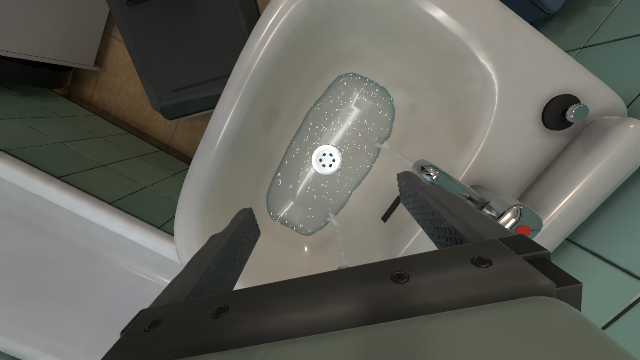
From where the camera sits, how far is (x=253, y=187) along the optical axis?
447 millimetres

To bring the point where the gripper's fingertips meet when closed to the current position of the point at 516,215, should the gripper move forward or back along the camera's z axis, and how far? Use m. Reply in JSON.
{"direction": "forward", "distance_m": 0.069}

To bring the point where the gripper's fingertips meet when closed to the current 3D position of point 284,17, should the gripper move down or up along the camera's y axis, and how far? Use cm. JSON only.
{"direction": "up", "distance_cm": 20.6}

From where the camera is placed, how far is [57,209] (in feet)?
3.665

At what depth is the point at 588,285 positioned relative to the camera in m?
0.265

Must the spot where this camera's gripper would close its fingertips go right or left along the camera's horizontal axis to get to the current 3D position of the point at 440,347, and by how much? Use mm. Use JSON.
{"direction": "right", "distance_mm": 17}

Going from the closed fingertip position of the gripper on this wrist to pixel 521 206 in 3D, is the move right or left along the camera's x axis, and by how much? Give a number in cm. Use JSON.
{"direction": "right", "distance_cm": 20.8}

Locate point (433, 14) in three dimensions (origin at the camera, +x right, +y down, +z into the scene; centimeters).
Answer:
(13.0, -18.9, 27.7)

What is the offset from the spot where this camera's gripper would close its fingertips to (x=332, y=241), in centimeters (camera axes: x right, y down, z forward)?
(2.0, 10.2, 29.1)

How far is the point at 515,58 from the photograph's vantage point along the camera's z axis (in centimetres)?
28.6

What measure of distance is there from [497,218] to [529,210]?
0.031m

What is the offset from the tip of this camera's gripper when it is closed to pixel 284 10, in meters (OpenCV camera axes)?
(-0.045, -0.213, 0.092)

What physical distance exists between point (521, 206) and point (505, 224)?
0.025m

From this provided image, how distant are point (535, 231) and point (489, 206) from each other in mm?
46

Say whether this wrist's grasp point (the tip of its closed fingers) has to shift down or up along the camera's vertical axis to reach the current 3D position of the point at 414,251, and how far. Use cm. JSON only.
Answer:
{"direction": "down", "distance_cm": 8.8}

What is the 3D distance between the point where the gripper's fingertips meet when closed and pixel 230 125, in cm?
20.1

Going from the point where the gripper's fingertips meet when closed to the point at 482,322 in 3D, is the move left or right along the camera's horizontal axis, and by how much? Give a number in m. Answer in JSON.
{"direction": "right", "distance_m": 0.027}

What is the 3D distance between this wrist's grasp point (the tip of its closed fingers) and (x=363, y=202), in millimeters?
281

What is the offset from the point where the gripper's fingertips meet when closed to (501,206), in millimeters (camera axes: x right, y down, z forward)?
(195, 10, 81)

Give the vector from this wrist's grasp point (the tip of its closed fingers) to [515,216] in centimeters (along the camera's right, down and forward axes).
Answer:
(20.1, 1.9, 7.0)
